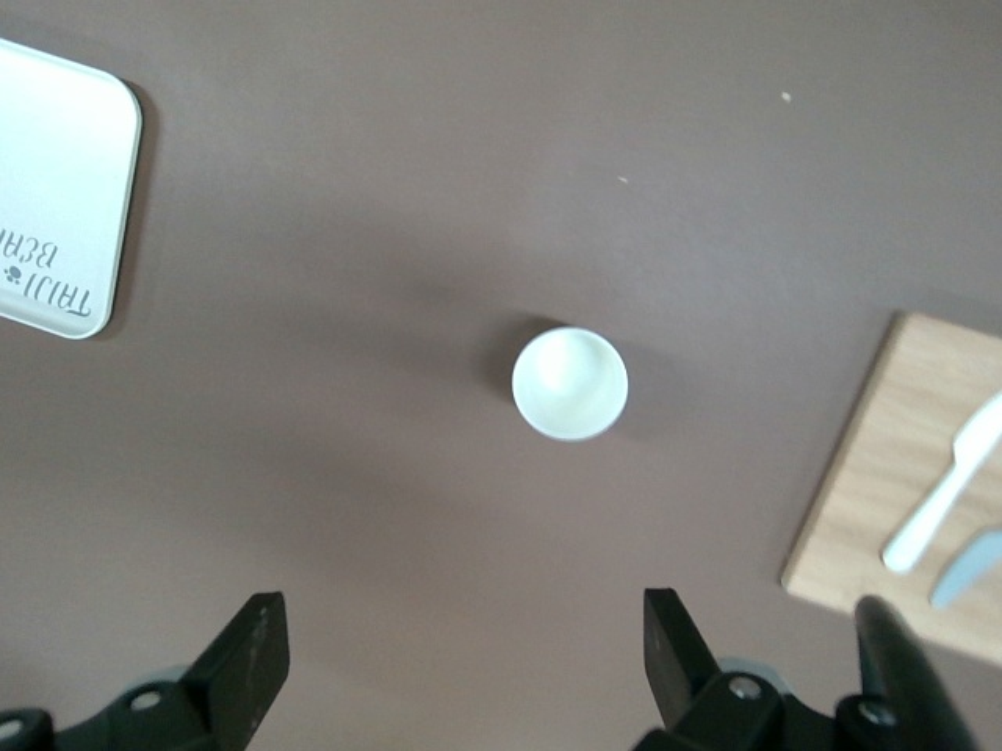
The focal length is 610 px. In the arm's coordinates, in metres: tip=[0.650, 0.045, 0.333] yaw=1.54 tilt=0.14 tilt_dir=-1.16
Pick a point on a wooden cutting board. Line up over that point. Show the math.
Wooden cutting board: at (937, 371)
Spot straight below the gripper: (536, 389)
Error right in the picture ≈ 0.295 m
Error up in the picture ≈ 0.009 m
Picture right, in the arm's axes = (cos(yaw), sin(yaw)) = (cos(1.54), sin(1.54)) = (0.031, 1.000)
Picture up, in the arm's axes = (-sin(yaw), cos(yaw)) = (-1.000, 0.031)
Move = error right × picture right + error up × picture up = 0.295 × (0.031, 1.000) + 0.009 × (-1.000, 0.031) = (0.000, 0.295) m
New position = tip + move = (0.650, 0.045) + (0.000, 0.295) = (0.650, 0.340) m
Distance to move = √(0.000² + 0.295²) = 0.295 m
Lined up before moving (within 0.02 m)? 0.295 ≥ 0.02, so no
